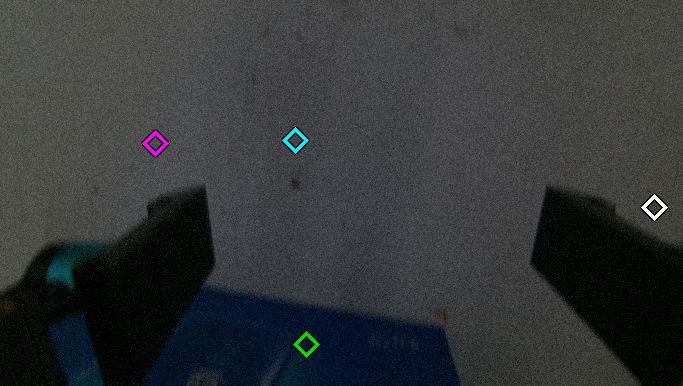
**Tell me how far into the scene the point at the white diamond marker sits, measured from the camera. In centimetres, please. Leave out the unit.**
21.8

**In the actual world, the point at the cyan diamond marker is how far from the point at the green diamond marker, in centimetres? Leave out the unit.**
12.9

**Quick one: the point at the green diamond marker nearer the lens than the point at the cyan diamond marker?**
yes

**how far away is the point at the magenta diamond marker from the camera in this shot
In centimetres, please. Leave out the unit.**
25.1

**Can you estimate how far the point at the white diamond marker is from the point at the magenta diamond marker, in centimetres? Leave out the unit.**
33.5

